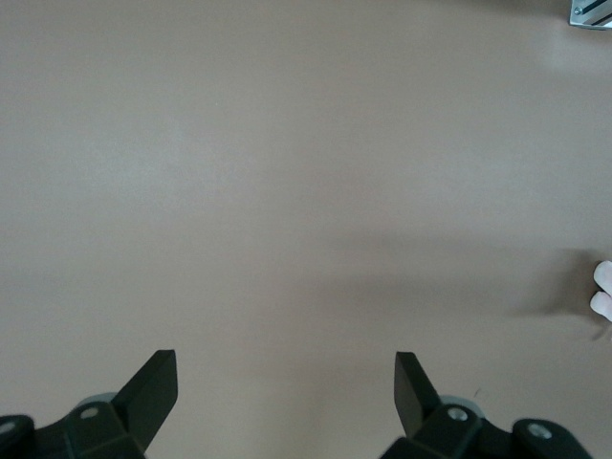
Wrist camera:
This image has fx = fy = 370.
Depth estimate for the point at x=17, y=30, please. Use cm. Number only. 55.7
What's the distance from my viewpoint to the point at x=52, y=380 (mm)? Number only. 612
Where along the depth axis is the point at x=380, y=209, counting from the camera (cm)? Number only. 62.3
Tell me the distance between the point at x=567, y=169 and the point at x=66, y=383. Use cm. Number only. 93.0
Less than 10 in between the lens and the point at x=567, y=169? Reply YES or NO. NO.
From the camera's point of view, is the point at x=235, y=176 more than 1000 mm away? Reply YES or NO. NO.
